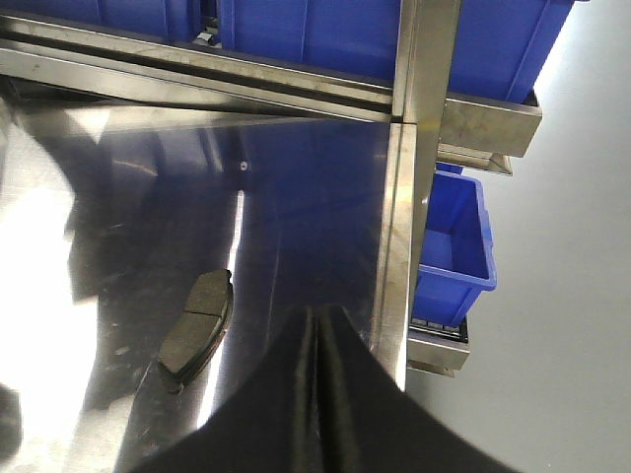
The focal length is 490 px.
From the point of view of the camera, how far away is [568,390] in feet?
3.999

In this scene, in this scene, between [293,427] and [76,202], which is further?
[76,202]

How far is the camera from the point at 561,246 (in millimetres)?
1605

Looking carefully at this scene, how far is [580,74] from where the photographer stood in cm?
250.4

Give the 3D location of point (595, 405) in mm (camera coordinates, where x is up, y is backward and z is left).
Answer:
(-455, -1192, -689)

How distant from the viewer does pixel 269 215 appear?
0.501 m

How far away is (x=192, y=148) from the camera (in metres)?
0.601

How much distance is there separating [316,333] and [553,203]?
74.14 inches

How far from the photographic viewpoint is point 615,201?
1780 mm

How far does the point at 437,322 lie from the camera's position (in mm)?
1098

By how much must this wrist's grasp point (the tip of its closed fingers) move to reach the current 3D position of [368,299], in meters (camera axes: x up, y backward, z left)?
(-0.038, -0.294, -0.046)

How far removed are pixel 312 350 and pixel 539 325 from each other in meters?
1.442

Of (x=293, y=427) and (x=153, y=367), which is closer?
(x=293, y=427)

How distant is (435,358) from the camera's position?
1062mm

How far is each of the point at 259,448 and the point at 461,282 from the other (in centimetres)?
96.8

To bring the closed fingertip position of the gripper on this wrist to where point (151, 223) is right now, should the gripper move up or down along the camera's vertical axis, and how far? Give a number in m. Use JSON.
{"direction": "up", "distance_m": 0.026}

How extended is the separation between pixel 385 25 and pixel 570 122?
1.855 metres

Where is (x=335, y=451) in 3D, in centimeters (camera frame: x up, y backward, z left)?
(-3.6, -7.5, -0.3)

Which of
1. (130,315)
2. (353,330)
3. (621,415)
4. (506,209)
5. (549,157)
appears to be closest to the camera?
(353,330)

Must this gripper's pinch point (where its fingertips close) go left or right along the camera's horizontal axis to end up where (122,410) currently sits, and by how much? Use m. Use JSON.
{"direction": "left", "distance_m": 0.133}

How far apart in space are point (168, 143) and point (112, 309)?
0.263m

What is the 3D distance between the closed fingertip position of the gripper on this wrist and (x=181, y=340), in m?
0.275

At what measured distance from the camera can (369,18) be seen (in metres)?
0.645

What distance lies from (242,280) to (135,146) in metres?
0.273

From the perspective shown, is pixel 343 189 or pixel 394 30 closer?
pixel 343 189

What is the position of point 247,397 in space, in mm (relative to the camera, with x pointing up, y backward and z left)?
(-28, -77, 10)

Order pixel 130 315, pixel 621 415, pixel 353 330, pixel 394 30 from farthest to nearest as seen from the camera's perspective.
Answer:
pixel 621 415 → pixel 394 30 → pixel 130 315 → pixel 353 330
